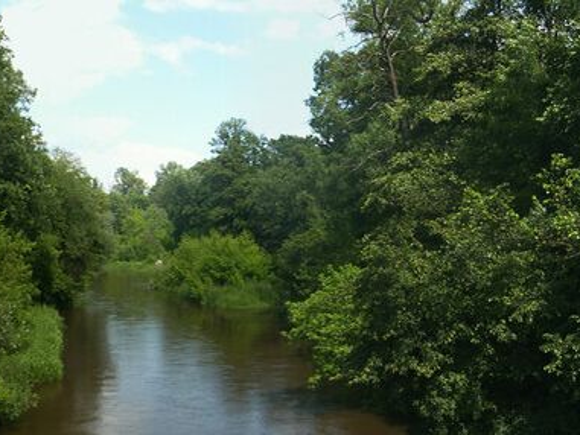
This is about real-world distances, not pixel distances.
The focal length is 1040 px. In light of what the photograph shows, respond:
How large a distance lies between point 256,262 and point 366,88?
25792mm

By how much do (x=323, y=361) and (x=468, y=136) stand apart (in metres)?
7.64

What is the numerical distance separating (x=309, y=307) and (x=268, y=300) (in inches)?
1132

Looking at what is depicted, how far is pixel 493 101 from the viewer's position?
28.6m

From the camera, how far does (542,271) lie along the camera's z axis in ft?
75.0

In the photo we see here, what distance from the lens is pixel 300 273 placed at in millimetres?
48775

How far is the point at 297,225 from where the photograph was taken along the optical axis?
7119cm

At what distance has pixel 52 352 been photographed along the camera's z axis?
115 ft

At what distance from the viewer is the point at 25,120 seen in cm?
4406

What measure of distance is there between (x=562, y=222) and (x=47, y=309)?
30.0 metres

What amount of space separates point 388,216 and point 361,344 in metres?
10.9

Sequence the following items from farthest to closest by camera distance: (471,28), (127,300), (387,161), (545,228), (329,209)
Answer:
(127,300) > (329,209) > (387,161) > (471,28) > (545,228)

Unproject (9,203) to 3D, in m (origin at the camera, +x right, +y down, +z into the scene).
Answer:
(-12.07, -0.63, 44.10)

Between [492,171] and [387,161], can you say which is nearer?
[492,171]

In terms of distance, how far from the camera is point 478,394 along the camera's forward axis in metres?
23.7

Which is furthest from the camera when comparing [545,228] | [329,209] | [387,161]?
[329,209]

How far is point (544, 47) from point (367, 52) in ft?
45.7

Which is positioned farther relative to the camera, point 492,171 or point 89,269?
point 89,269

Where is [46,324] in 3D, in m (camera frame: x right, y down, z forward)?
(-9.67, 4.31, 40.87)

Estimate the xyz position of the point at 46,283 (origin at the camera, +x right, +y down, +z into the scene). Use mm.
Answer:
(-11363, 3124, 48031)

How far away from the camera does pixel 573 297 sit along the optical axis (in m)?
22.3

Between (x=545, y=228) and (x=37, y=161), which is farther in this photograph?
(x=37, y=161)

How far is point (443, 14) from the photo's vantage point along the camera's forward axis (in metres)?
35.7
